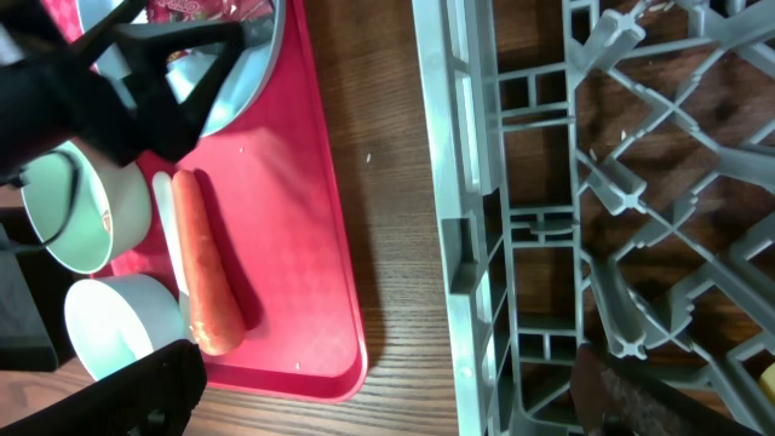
What movement along the gripper's own three axes takes its tips to the grey plastic dishwasher rack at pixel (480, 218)? -> 3.9 cm to the right, then 0.3 cm up, then 7.6 cm forward.
How far is the red tray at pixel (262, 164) from where the picture was taken? -> 28.9 cm.
Where does the red tray sit, left or right, with respect to the gripper? -> Left.
